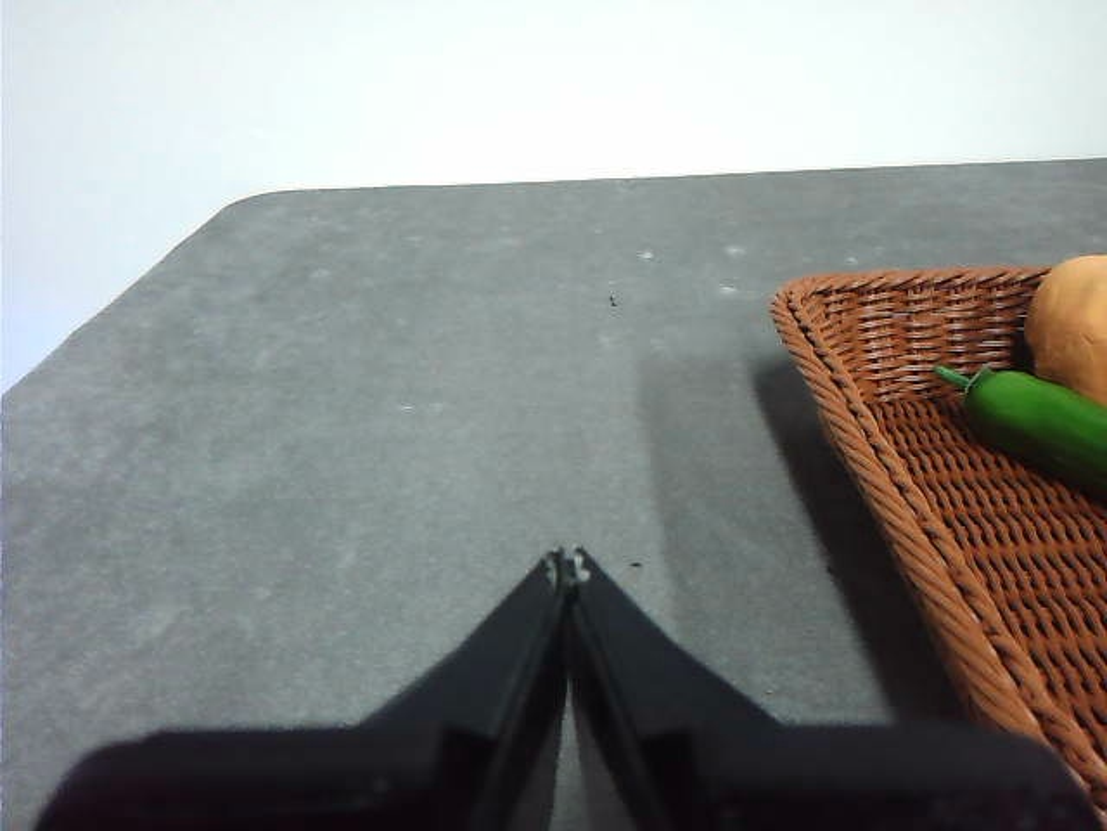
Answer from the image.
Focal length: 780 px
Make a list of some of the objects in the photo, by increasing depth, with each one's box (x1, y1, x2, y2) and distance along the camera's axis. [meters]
- brown wicker basket: [771, 267, 1107, 817]; 0.281 m
- green chili pepper: [936, 365, 1107, 499]; 0.310 m

